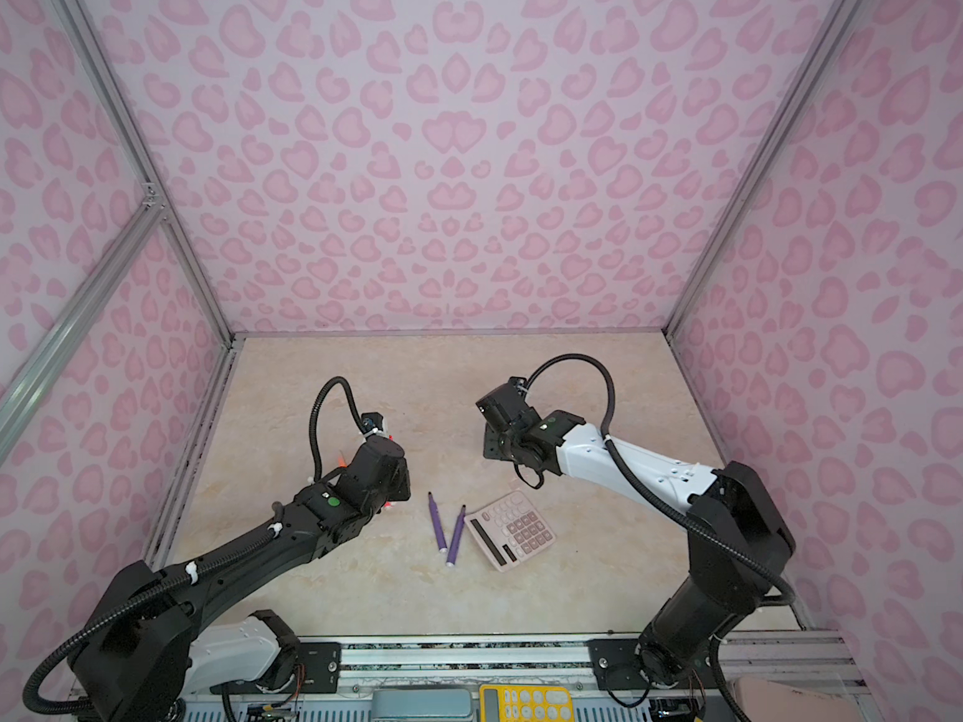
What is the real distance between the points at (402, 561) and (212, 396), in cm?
63.7
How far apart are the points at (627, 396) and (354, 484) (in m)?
0.748
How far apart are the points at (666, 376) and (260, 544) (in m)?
1.017
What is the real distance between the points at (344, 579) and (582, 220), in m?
0.881
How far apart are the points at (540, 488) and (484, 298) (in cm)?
60.4
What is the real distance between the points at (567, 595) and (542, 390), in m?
0.458
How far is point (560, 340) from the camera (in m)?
1.222
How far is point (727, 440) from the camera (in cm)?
106.6
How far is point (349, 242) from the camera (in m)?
1.062
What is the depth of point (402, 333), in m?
1.238
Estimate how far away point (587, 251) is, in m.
1.084
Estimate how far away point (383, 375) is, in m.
1.148
